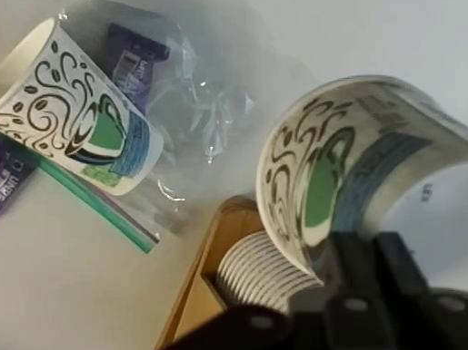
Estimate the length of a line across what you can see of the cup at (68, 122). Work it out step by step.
True span ~ 13.0 cm
Opposite edges: (5, 60), (133, 187)
Span in pixels = sqrt((133 - 5)**2 + (187 - 60)**2) = 180 px
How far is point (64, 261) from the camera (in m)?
0.546
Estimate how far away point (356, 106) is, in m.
0.203
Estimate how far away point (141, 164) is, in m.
0.481
